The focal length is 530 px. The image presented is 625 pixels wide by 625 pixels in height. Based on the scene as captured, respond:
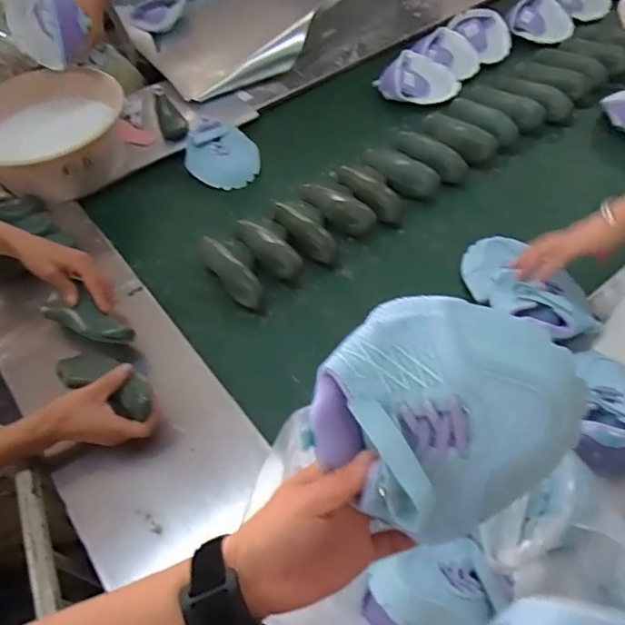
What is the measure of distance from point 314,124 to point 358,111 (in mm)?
106

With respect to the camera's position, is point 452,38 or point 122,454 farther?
point 452,38

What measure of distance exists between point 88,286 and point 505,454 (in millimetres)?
648

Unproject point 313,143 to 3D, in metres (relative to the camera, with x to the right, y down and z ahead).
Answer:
(0.003, -0.354, 1.122)

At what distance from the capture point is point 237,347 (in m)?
0.835

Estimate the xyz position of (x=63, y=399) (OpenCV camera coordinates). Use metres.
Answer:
(-0.311, 0.108, 0.667)

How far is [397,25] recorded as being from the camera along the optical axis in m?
1.415

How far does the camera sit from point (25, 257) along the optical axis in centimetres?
75.2

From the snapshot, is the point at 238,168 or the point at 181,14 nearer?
the point at 238,168

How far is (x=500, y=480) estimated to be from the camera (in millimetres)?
325

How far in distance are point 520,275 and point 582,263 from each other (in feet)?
0.471

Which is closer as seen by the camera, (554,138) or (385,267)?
(385,267)

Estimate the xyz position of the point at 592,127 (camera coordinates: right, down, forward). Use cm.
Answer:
(58.3, -38.5, 111.3)

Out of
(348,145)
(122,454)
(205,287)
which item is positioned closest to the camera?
(122,454)

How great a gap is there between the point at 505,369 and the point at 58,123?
1.025m

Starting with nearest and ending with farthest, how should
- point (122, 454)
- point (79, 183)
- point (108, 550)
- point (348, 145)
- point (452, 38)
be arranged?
point (108, 550) → point (122, 454) → point (79, 183) → point (348, 145) → point (452, 38)

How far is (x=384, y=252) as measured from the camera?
37.24 inches

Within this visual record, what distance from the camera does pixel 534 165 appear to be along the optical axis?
1.033 meters

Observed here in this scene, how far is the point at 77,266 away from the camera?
2.579ft

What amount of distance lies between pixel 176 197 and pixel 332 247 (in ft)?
1.174

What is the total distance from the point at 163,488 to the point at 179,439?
6.8cm

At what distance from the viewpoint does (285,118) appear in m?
1.182

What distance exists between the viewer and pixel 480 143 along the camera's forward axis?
1029 mm
